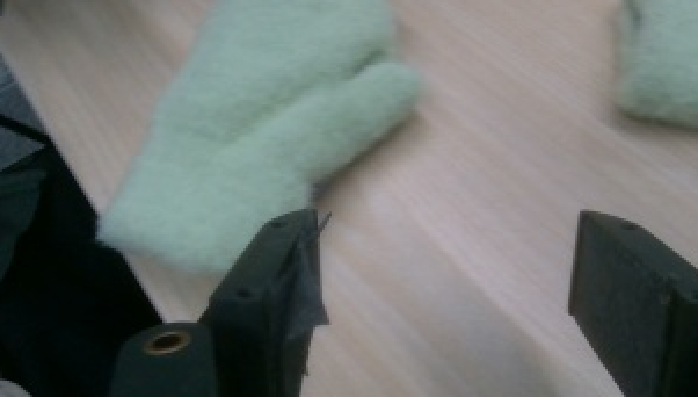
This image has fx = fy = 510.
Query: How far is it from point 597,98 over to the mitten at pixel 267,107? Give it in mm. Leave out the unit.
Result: 106
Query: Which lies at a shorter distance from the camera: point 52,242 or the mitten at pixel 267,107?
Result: mitten at pixel 267,107
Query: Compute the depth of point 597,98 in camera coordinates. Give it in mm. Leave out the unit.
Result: 159
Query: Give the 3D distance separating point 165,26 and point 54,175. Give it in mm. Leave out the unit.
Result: 117
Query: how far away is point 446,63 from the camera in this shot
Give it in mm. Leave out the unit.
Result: 178
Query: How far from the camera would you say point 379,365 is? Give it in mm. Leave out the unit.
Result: 130
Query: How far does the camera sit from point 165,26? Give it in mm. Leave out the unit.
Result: 214
